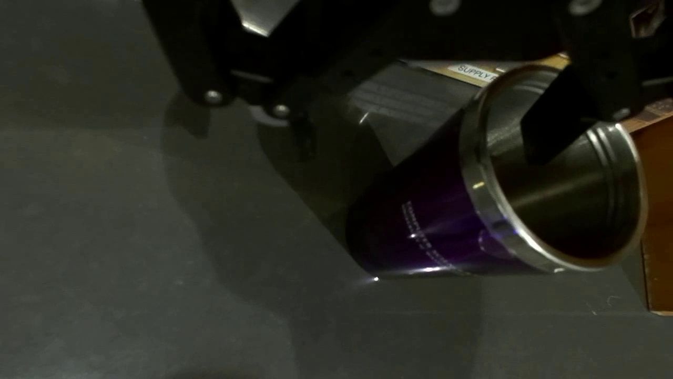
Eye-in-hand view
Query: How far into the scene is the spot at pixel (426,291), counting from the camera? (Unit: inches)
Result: About 9.0in.
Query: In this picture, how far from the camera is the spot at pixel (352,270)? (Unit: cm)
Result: The spot at pixel (352,270) sits about 21.6cm away.
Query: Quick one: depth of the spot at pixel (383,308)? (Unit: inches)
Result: Somewhere near 8.5in.
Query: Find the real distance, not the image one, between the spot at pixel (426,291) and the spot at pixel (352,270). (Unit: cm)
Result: 4.8cm
